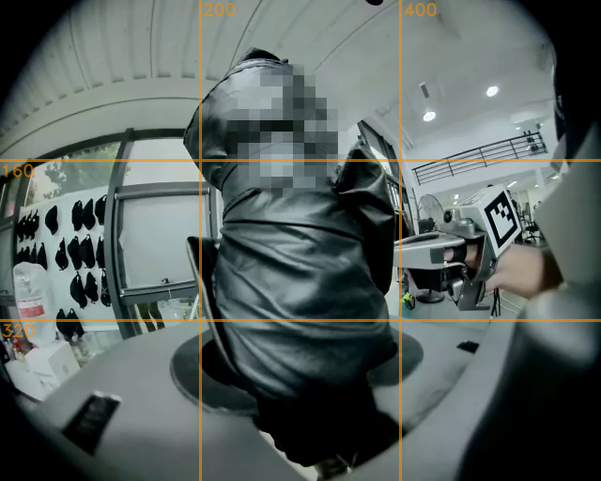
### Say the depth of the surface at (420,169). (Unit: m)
5.03 m

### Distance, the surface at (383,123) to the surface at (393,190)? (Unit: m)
2.53 m

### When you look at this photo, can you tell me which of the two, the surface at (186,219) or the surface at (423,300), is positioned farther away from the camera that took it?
The surface at (423,300)

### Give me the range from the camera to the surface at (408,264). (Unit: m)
0.15 m

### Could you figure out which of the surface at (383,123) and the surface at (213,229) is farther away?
The surface at (383,123)

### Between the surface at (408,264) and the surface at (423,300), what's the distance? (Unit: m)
2.35 m

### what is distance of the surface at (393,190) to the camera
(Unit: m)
3.98 m

